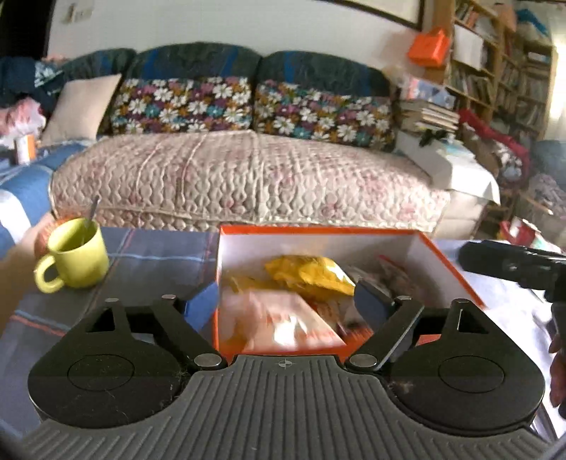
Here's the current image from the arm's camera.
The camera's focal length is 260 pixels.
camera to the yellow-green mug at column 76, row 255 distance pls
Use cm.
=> Roughly 26.6 centimeters.
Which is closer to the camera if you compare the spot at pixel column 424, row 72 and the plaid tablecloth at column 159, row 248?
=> It's the plaid tablecloth at column 159, row 248.
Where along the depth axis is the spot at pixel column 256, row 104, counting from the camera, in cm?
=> Approximately 121.4 centimeters.
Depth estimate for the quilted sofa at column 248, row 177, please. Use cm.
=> It's 78.7 centimeters away.
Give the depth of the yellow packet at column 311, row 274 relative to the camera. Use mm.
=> I'd say 276 millimeters.
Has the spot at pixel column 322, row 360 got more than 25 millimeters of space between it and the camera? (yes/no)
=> yes
